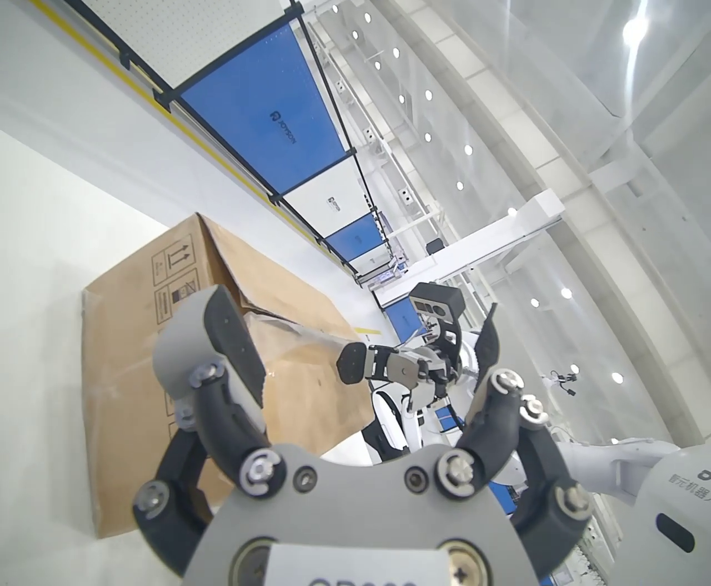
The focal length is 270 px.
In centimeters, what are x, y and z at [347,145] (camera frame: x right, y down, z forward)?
(-13.3, -154.5, 273.0)

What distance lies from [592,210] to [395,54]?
5231 mm

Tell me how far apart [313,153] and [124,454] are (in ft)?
9.517

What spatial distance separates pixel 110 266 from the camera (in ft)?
1.012

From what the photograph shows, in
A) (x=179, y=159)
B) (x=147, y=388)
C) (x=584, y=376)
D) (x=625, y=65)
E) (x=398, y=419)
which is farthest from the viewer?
(x=584, y=376)

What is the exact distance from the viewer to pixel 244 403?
77mm

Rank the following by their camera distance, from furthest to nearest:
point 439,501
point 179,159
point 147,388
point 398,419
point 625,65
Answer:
1. point 625,65
2. point 398,419
3. point 179,159
4. point 147,388
5. point 439,501

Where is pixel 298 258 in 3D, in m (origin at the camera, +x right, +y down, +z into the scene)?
(-0.680, -0.388, 2.941)

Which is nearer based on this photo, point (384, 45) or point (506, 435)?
point (506, 435)

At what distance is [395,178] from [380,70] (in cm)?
254.3

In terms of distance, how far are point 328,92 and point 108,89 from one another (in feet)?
4.978

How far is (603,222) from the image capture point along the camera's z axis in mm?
4276

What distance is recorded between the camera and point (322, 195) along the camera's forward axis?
125.31 inches

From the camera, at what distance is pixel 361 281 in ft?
18.213

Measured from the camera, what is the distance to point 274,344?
24.7 cm

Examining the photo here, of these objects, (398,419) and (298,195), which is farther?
(298,195)

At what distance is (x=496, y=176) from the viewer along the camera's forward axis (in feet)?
18.414

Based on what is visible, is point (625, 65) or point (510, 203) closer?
point (625, 65)

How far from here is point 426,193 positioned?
6.649m

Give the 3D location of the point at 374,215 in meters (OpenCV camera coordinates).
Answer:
(0.212, -1.176, 3.957)

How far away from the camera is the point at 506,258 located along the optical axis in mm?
6263

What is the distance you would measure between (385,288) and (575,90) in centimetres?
464.3

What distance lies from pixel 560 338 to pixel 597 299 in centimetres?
134.3
